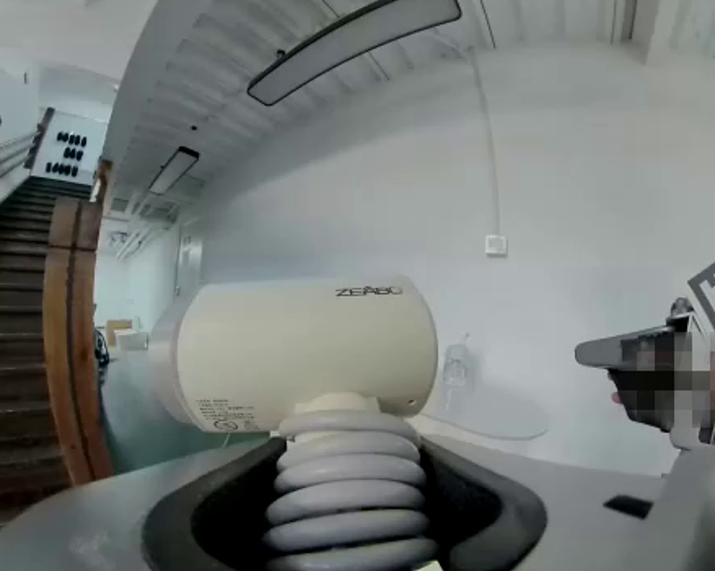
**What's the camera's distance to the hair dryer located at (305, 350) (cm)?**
9.5 centimeters

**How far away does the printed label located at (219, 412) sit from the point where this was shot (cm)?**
9.0 centimeters

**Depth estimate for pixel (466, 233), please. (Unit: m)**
1.110 meters

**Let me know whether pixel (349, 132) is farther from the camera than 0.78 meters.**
yes

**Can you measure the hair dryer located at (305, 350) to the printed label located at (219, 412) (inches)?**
2.0 inches

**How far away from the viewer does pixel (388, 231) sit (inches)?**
52.5 inches

